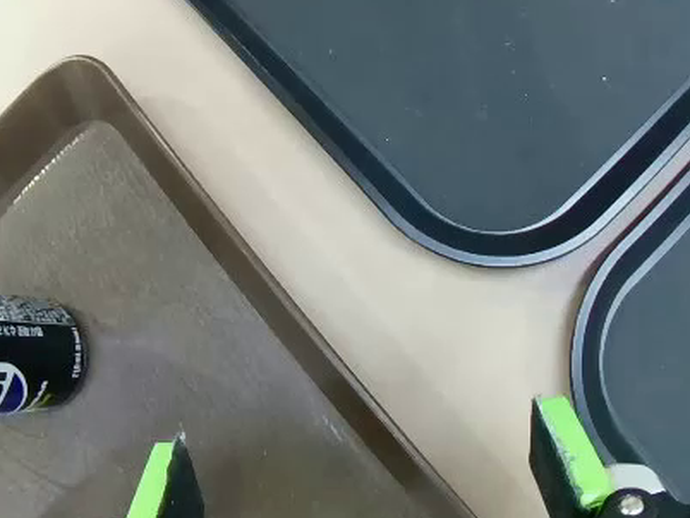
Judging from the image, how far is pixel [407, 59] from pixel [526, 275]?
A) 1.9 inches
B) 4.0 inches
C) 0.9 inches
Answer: B
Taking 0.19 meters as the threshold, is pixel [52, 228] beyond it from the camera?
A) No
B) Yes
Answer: B
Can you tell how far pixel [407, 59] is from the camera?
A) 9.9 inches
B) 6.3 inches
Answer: A
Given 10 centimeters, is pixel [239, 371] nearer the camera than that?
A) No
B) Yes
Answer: A
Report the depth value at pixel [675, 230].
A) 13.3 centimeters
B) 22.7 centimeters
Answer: B
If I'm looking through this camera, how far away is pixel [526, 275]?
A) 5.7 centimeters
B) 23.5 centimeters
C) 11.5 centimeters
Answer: B
